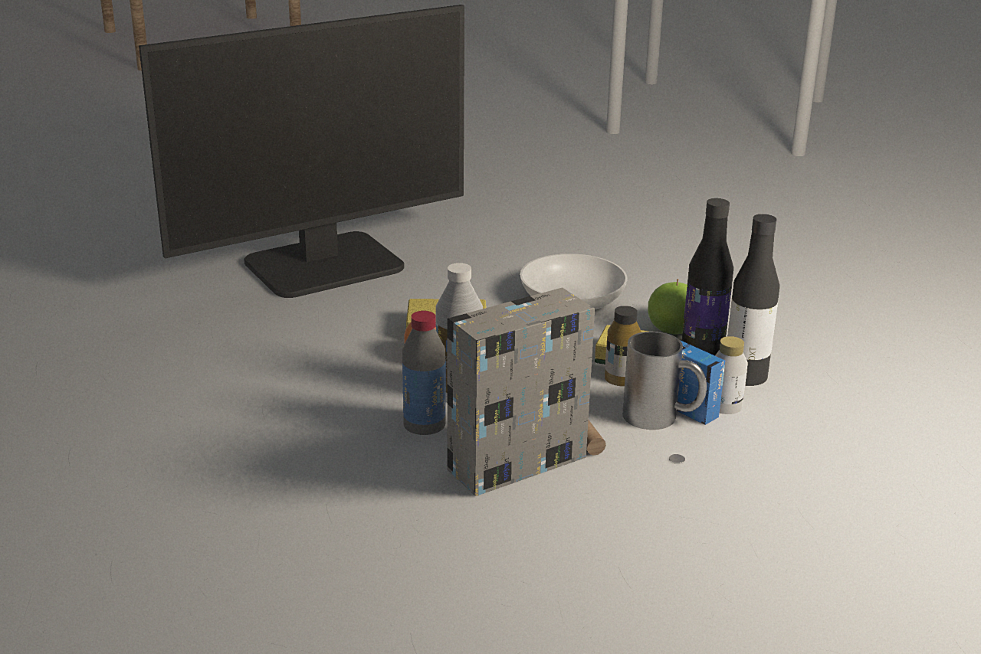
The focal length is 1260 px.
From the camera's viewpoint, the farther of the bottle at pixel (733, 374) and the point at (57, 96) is the point at (57, 96).
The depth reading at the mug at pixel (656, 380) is 156 centimeters.
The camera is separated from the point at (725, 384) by 161 centimeters.
